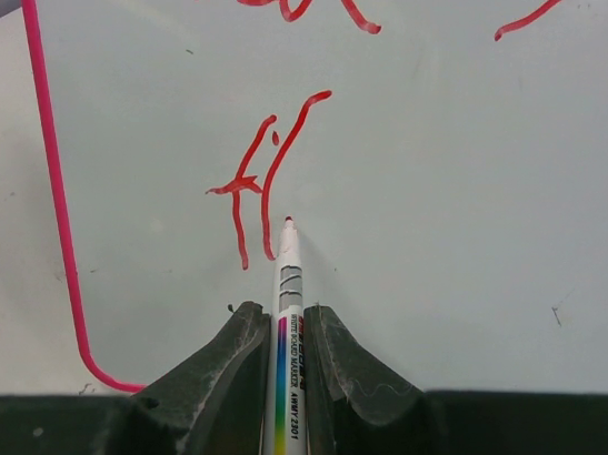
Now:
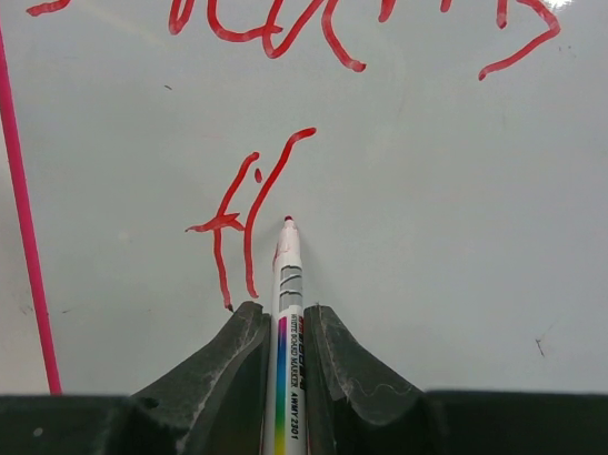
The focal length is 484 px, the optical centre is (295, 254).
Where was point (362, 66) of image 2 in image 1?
[377, 27]
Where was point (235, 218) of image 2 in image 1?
[253, 180]
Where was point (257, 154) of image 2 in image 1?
[274, 117]
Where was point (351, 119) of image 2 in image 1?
[366, 81]
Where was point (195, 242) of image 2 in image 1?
[214, 204]
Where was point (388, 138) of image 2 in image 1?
[403, 100]
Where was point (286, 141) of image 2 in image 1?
[302, 104]
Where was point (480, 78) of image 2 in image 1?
[496, 38]
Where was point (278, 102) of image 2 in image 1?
[295, 65]
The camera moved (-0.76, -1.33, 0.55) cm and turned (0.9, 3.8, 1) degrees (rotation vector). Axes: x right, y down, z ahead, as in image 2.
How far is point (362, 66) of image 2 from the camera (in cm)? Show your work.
Same point in image 1: (377, 27)
Lens distortion: small
With the camera's turn undone = (377, 27) rotated by (-0.9, -3.8, -1) degrees = (340, 37)
Disparity in y = 37 - 66 = -29 px
Pixels from centre = 37 - 254 = -217 px
Depth = (focal length * move down - pixels from centre * move ahead) / disparity = (484 * (-1.33) - (-217) * 0.55) / (-29) = (-643.72 - (-119.35)) / (-29) = -524.37 / (-29) = 18.1 cm
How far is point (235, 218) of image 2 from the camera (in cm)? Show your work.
Same point in image 1: (253, 180)
Lens distortion: small
With the camera's turn undone = (253, 180) rotated by (-0.9, -3.8, -1) degrees = (219, 188)
Disparity in y = 188 - 218 = -30 px
Pixels from centre = 188 - 254 = -66 px
Depth = (focal length * move down - pixels from centre * move ahead) / disparity = (484 * (-1.33) - (-66) * 0.55) / (-30) = (-643.72 - (-36.3)) / (-30) = -607.42 / (-30) = 20.2 cm
